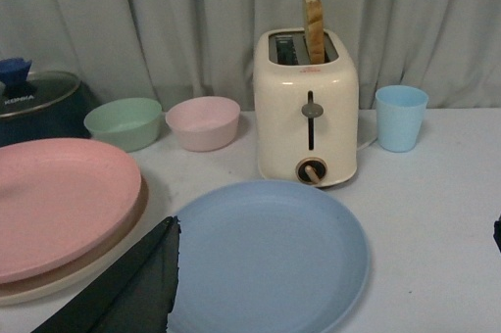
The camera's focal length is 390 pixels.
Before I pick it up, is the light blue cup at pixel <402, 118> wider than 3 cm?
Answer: yes
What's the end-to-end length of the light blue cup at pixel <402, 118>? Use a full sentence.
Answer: The maximum extent of the light blue cup at pixel <402, 118> is roughly 10.5 cm.
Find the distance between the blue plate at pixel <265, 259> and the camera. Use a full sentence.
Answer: From the lens, the blue plate at pixel <265, 259> is about 41.8 cm away.
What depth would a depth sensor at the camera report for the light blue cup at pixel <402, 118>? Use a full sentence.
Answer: From where the picture was taken, the light blue cup at pixel <402, 118> is about 56.0 cm away.
